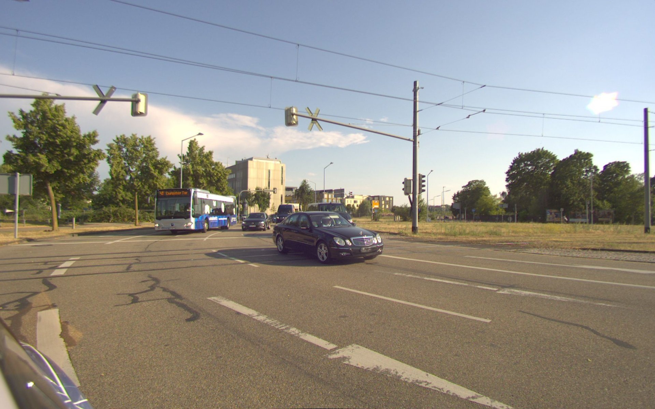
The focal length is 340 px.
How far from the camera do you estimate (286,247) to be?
1241 centimetres

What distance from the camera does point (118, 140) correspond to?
112ft

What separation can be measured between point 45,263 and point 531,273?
1342 centimetres

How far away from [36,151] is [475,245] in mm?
28233

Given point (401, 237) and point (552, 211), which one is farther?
point (552, 211)

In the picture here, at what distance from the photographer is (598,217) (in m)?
73.0

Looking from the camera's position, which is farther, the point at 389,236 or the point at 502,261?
the point at 389,236

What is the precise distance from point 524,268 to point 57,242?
21.7 m

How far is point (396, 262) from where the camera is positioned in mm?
9977

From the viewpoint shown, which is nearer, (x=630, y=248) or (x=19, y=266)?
(x=19, y=266)

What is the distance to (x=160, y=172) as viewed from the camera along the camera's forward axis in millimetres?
33441

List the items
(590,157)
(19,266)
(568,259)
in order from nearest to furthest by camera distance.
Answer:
1. (19,266)
2. (568,259)
3. (590,157)

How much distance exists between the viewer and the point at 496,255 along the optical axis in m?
11.3

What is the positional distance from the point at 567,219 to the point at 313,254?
7562 cm

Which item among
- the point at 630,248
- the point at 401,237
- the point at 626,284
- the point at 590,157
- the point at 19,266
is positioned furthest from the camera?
the point at 590,157

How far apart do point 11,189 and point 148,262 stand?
1423 cm

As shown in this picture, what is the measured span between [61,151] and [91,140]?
7.71 feet

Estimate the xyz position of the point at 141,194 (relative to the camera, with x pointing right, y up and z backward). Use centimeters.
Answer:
(-1872, 86, -3526)

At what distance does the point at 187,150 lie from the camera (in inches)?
1667

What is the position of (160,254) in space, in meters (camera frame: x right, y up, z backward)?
(-5.84, -1.79, -12.28)

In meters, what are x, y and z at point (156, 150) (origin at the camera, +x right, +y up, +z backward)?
(-16.69, 5.22, -34.20)

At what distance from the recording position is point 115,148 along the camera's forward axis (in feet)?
108

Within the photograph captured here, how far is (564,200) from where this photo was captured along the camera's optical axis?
74618mm
